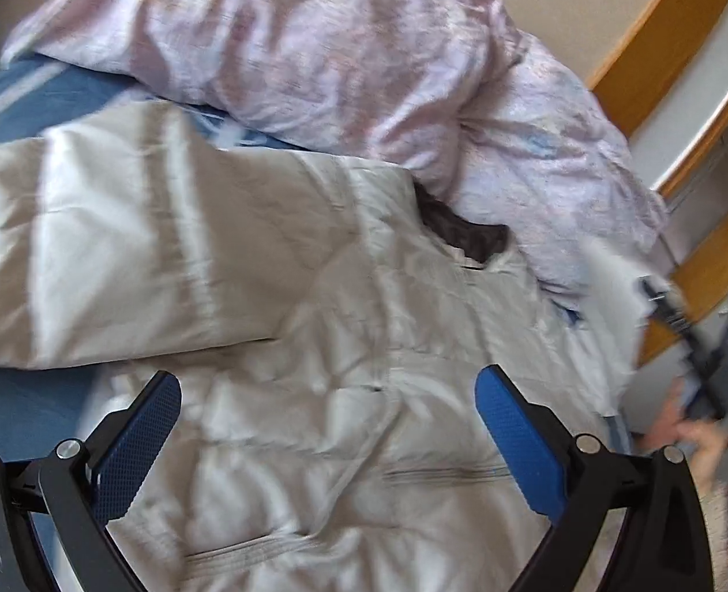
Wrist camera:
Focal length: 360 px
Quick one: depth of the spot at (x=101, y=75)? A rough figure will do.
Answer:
Roughly 11 inches.
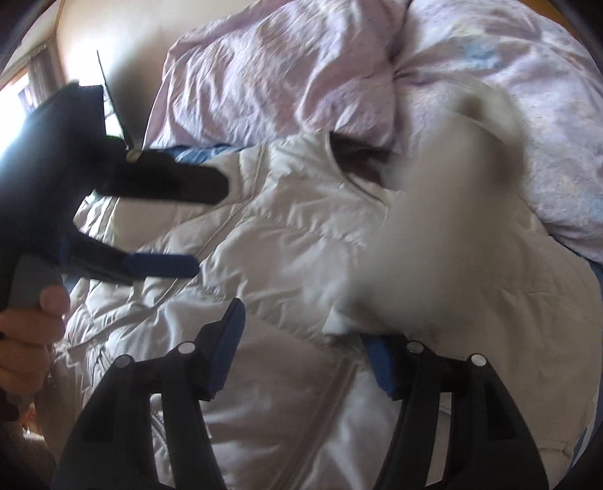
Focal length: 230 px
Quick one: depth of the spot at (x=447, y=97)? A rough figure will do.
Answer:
Roughly 8 inches.
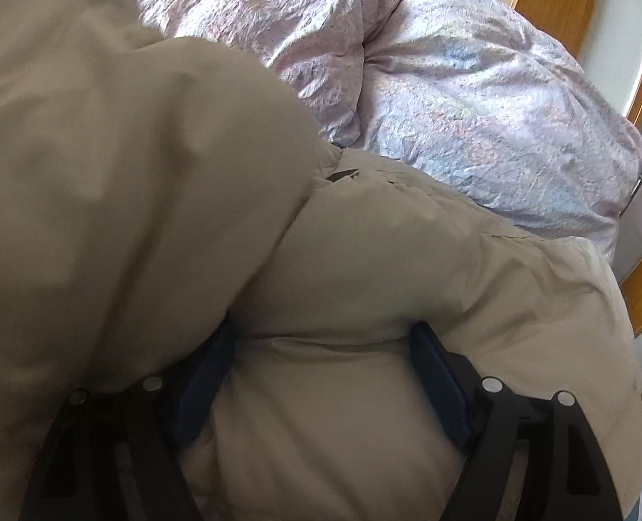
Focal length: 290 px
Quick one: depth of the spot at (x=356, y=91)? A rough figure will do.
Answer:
Roughly 13 inches.
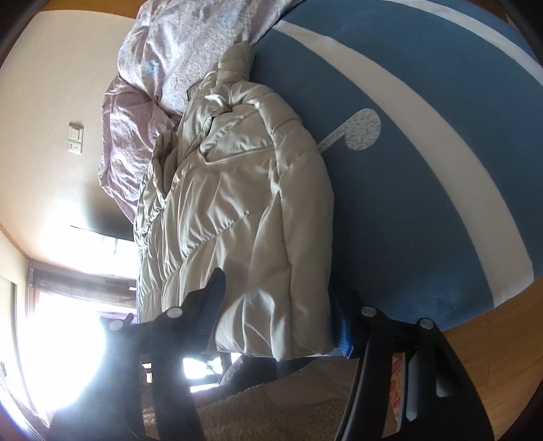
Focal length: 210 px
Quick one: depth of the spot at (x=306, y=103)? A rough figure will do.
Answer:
Roughly 7 inches.
